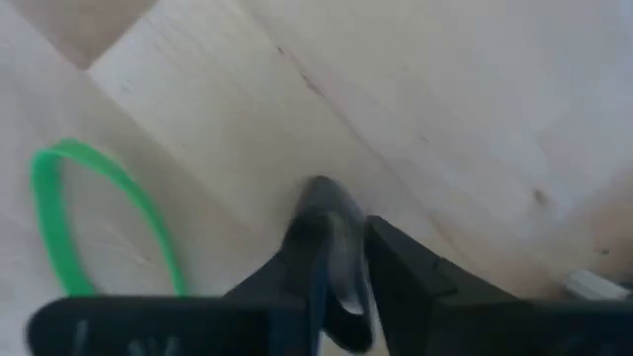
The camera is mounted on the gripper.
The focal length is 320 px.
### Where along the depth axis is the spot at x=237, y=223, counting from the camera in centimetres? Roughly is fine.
10

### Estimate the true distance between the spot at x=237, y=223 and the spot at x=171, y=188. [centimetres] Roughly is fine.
2

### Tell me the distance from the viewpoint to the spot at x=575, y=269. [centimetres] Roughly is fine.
13

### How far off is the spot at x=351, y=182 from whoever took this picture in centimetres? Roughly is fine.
11

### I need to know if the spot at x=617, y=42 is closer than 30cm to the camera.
Yes

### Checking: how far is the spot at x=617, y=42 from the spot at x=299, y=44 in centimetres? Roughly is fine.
12

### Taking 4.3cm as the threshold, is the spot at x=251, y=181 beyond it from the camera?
Yes

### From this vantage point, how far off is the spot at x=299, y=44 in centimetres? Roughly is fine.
10

